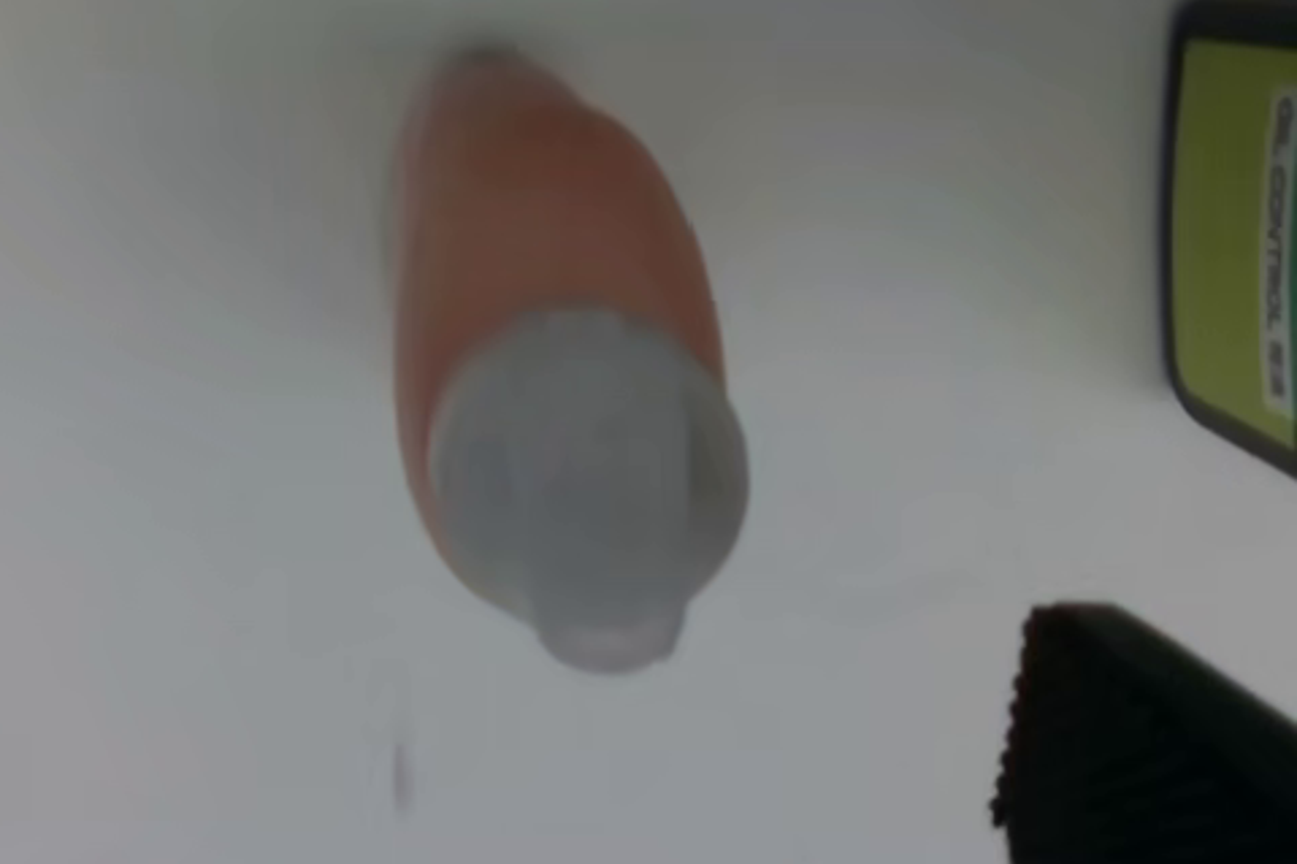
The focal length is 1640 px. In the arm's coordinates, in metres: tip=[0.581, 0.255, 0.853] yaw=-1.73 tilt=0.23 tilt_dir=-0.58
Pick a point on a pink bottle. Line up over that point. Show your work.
Pink bottle: at (553, 326)
Where the gripper would land: (480, 629)
Gap right in the image ≈ 0.007 m
Gap up in the image ≈ 0.022 m
Image right, in the arm's axes = (cos(yaw), sin(yaw)) = (cos(-1.73), sin(-1.73)) = (-0.159, -0.987)
Image up, in the arm's axes = (-sin(yaw), cos(yaw)) = (0.987, -0.159)
Move = gap right × image right + gap up × image up = 0.007 × (-0.159, -0.987) + 0.022 × (0.987, -0.159) = (0.021, -0.010) m
Goal = tip + move = (0.581, 0.255) + (0.021, -0.010) = (0.602, 0.245) m
Distance to move = √(0.021² + (-0.010)²) = 0.023 m
Lined up already (within 0.02 m)? 0.023 ≥ 0.02, so no
